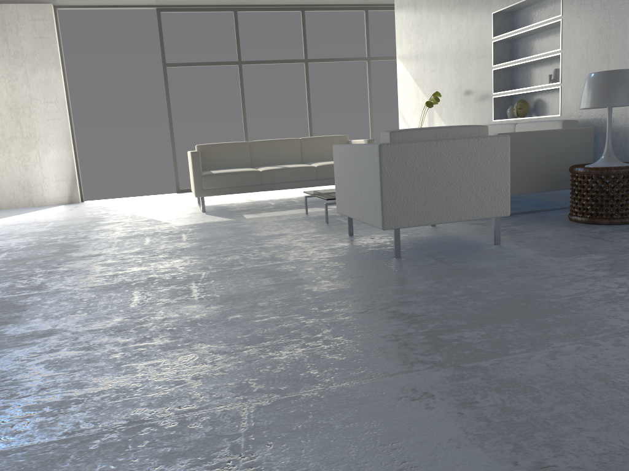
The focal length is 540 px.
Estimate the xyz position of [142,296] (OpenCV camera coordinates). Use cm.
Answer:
(-77, 27, 243)

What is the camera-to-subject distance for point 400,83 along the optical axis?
7104 mm

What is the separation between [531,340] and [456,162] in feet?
4.51

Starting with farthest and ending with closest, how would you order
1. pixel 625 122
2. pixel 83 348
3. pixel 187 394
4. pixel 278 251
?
pixel 625 122, pixel 278 251, pixel 83 348, pixel 187 394

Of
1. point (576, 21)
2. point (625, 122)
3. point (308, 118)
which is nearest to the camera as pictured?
point (625, 122)

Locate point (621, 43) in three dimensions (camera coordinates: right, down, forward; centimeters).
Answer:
(207, -130, 368)

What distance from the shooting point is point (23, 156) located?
22.8 feet

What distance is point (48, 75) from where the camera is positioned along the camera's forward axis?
689 centimetres

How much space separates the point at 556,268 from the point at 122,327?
73.0 inches

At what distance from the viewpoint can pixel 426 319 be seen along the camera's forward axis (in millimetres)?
1893

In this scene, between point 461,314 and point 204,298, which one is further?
point 204,298

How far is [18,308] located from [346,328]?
4.90ft

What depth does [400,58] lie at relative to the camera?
702 cm

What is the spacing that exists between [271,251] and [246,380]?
5.72 ft

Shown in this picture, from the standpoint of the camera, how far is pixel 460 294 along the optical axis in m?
2.14

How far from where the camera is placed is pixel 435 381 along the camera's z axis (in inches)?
56.0

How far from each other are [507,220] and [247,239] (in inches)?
70.3

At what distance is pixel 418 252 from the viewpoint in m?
2.94

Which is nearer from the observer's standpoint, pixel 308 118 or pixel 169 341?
pixel 169 341

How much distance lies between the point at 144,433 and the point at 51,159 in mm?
6679

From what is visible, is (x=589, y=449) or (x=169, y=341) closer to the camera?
(x=589, y=449)

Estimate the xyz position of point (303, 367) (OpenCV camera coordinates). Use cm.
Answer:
(-3, 38, 156)

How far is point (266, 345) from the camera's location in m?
1.75
